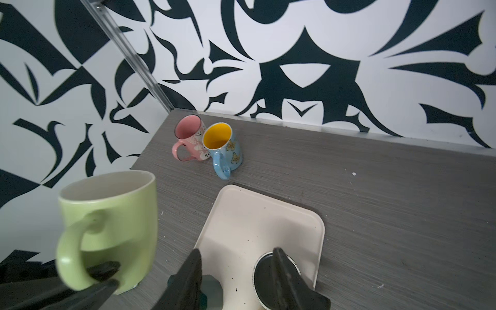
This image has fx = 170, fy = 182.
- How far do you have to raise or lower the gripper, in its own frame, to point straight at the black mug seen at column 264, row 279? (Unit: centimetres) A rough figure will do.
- The up/down offset of the black mug seen at column 264, row 279 from the tool axis, in the tool frame, is 21 centimetres down.
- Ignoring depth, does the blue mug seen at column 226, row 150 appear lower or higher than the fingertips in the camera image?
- The blue mug seen at column 226, row 150 is higher in the camera image.
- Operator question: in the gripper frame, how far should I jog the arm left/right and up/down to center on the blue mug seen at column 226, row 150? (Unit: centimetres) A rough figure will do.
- In the tool frame, pointing the fingers straight at the blue mug seen at column 226, row 150 calls for a shift of 2 centimetres left and 10 centimetres down.
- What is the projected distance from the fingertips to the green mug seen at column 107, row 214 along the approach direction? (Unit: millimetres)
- Around 53 millimetres forward.
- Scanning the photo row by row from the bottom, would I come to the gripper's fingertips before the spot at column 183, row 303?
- No.
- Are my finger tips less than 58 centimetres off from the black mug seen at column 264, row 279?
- yes
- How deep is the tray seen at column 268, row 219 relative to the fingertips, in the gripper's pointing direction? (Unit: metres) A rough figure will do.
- Still 0.25 metres.
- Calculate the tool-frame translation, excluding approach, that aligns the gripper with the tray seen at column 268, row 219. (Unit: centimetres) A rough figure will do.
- In the end effector's frame, pointing the fingers straight at the tray seen at column 268, row 219 calls for a shift of 8 centimetres right and 23 centimetres down.
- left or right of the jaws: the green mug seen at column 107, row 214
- Left for the green mug seen at column 107, row 214.
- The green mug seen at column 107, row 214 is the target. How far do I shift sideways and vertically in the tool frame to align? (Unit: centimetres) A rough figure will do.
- Aligning the claw with the green mug seen at column 107, row 214 in gripper coordinates takes 11 centimetres left and 2 centimetres down.
